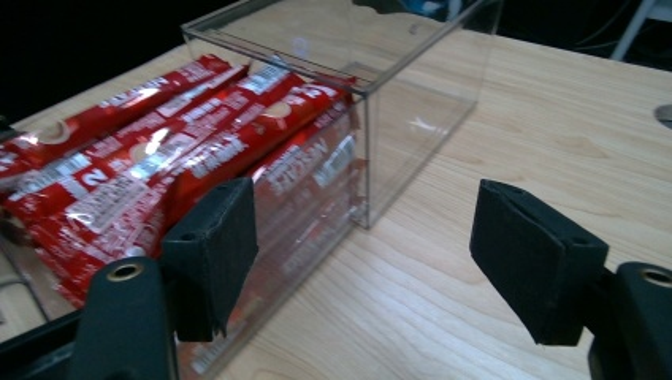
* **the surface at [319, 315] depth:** 0.203 metres
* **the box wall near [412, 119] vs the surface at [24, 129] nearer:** the box wall near [412, 119]
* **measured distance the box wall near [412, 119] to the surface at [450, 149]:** 0.089 metres
